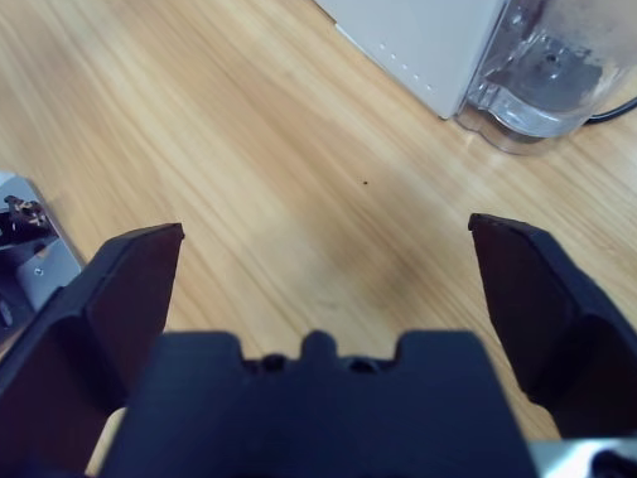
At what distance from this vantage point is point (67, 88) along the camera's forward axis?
1.048 feet

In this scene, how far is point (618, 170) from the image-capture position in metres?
0.256

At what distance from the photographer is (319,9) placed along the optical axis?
31.7 centimetres

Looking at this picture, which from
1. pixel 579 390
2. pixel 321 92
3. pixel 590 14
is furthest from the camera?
pixel 321 92

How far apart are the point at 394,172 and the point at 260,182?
0.098 meters

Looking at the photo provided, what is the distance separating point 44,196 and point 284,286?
8.13 inches

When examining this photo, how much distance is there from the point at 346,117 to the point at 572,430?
0.250m

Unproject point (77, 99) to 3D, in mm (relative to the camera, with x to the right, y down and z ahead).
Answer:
(-203, -118, 315)

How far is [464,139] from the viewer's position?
0.895ft

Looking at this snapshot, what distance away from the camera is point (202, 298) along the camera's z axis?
0.847ft

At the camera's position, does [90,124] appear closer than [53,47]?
Yes

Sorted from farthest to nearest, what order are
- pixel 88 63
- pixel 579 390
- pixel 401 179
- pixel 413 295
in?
1. pixel 88 63
2. pixel 401 179
3. pixel 413 295
4. pixel 579 390

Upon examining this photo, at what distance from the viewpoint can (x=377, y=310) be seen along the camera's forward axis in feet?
0.805

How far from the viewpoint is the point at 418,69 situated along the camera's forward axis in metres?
0.260

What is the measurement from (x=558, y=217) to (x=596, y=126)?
77 mm

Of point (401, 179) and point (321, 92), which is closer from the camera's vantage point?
point (401, 179)

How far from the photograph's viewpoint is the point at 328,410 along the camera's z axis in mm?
47

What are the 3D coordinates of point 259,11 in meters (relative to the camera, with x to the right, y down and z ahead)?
(-0.051, -0.195, 0.323)

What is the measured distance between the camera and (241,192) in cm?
27.8

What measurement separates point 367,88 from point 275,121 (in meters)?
0.076

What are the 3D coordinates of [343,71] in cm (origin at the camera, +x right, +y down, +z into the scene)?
(2.0, -13.3, 29.8)

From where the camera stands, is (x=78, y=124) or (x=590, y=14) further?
(x=78, y=124)

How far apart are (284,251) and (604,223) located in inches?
8.44
